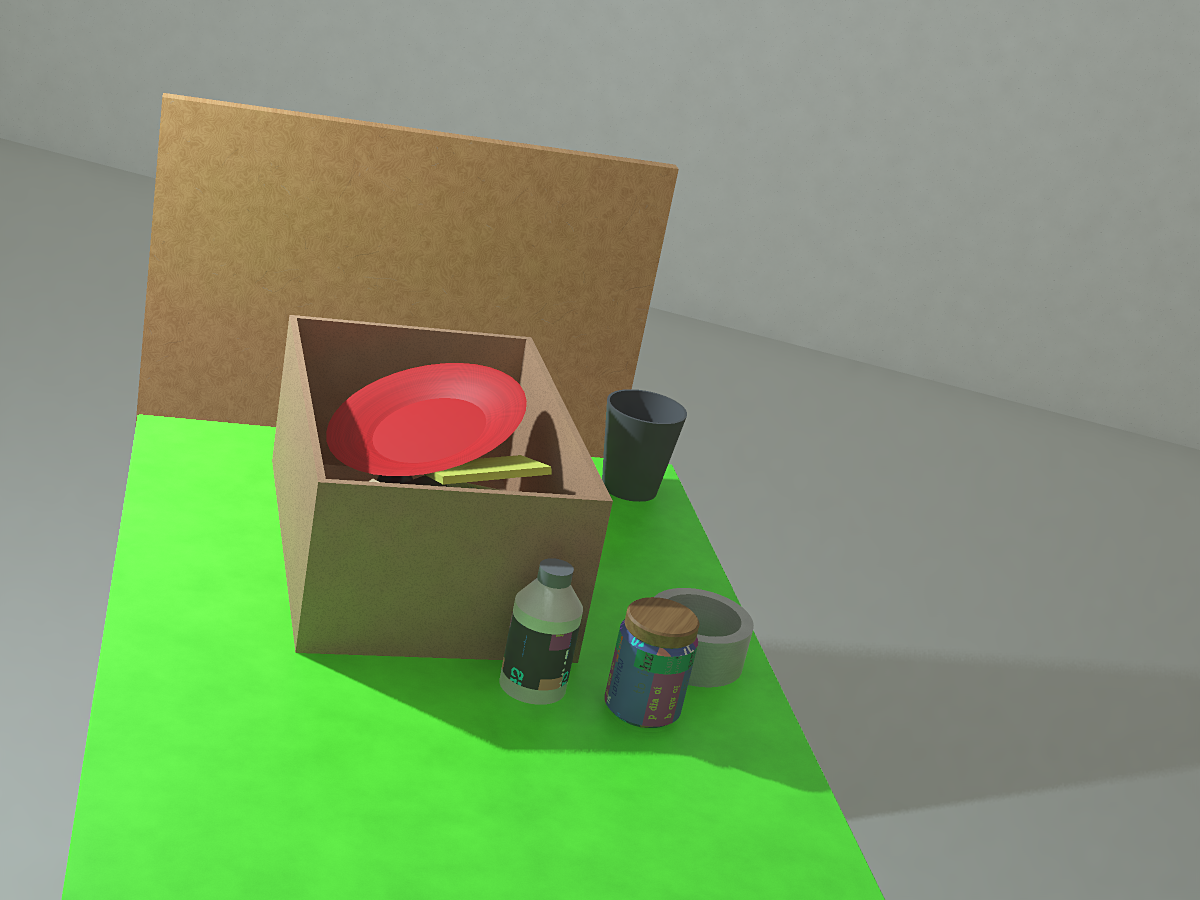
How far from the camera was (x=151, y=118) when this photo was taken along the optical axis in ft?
17.215

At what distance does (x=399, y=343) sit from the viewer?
176.0cm

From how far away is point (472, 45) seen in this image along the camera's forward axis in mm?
4925

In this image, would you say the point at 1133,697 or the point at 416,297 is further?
the point at 1133,697

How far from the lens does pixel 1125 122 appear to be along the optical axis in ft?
15.038

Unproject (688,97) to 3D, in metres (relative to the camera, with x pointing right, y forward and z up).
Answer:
(0.258, 4.834, 1.027)

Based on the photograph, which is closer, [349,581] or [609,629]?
[349,581]

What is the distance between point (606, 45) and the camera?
483.4cm

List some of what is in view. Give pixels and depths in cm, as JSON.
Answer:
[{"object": "cup", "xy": [639, 442], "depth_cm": 183.1}, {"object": "bottle", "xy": [542, 636], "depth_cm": 143.4}]

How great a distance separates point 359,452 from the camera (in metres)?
1.615

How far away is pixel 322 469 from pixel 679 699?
37.0cm

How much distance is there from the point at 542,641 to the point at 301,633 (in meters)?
0.214

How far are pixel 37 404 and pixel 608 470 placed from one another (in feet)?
7.316

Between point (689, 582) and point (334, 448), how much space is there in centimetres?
39.3

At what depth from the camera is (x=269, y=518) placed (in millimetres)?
1676

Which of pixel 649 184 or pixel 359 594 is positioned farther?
pixel 649 184

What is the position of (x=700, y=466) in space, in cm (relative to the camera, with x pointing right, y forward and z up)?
(24.7, 408.1, -4.1)

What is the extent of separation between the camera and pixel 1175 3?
14.581ft
